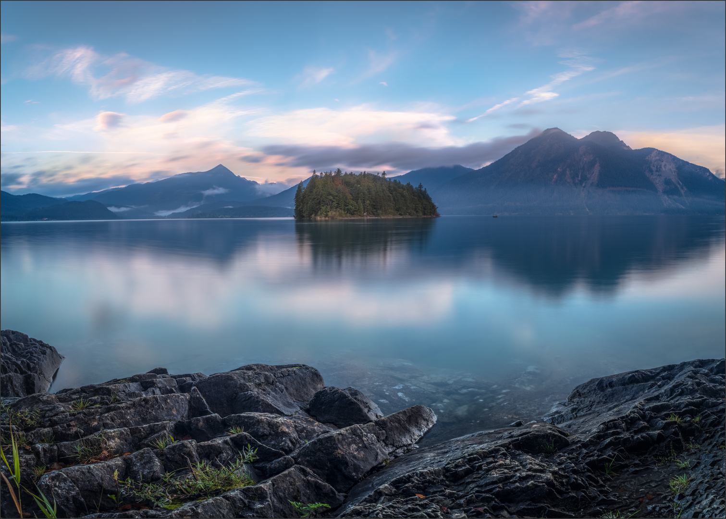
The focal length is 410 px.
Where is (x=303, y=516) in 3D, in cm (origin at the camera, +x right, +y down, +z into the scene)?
(-64, 279, 448)

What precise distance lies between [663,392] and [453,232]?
235 feet

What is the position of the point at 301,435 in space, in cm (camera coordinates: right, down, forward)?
(-93, 264, 620)

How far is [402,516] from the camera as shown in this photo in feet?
13.4

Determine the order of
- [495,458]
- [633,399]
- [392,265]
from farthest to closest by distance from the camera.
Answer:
[392,265], [633,399], [495,458]

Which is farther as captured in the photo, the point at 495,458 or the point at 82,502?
the point at 495,458

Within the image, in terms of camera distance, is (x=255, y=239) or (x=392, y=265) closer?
(x=392, y=265)

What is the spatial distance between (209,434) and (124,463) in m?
1.27

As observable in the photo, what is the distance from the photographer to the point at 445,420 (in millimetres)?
8172

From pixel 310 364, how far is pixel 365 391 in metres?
2.35

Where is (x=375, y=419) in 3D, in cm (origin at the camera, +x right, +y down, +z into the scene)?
(22, 278, 716)

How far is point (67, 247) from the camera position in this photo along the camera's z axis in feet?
157

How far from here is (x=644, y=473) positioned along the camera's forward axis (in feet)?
15.8

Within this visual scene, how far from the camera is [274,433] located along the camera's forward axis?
5.91 meters

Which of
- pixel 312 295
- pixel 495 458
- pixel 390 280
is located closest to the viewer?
pixel 495 458

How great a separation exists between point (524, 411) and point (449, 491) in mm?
4706

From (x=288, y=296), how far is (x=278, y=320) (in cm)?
439

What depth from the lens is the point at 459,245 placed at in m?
49.6

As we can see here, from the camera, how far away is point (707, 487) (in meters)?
4.18

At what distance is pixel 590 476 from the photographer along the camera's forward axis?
4.79 metres

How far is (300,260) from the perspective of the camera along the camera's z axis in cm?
3478

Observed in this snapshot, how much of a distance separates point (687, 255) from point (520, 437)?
3960 centimetres

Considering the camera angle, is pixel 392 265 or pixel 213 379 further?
pixel 392 265
